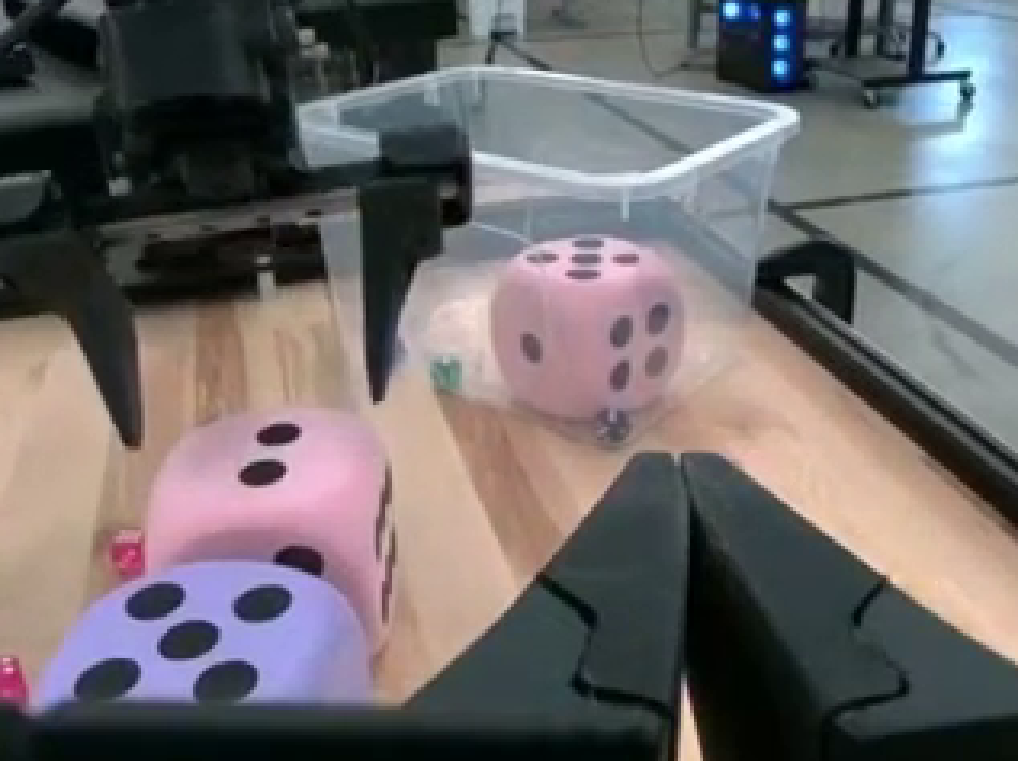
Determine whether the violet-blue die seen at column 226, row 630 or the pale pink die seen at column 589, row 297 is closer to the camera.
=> The violet-blue die
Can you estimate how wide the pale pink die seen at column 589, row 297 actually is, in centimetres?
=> 10.2 centimetres
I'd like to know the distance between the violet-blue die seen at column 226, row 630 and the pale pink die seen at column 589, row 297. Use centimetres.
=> 26.6 centimetres
